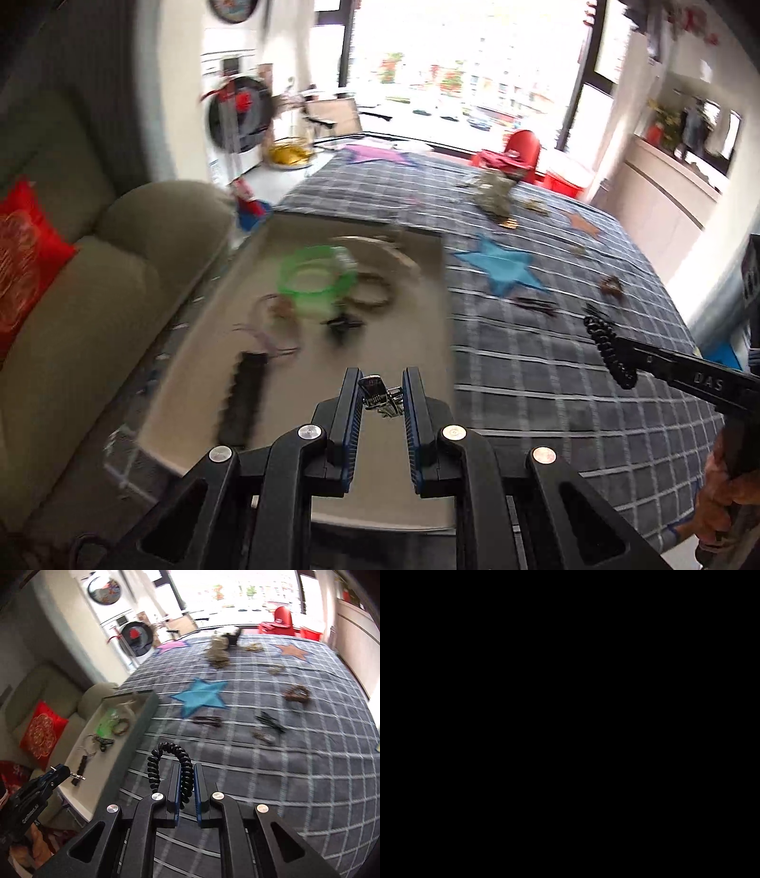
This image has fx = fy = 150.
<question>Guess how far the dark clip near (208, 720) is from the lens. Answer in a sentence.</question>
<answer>Its depth is about 25.0 centimeters.</answer>
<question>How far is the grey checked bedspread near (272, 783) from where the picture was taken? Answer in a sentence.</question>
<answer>That's 15.5 centimeters.</answer>
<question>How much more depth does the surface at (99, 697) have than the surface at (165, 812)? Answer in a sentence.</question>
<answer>I'd say 55.9 centimeters.</answer>
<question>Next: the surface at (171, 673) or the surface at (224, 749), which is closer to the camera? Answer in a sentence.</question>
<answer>The surface at (224, 749) is closer to the camera.</answer>
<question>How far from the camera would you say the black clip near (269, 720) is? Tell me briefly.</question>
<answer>Roughly 20.7 centimeters from the viewpoint.</answer>
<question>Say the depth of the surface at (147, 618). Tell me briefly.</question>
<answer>About 159.5 centimeters.</answer>
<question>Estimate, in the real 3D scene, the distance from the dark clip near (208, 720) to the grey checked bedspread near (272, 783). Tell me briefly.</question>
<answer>Around 14.8 centimeters, point to point.</answer>
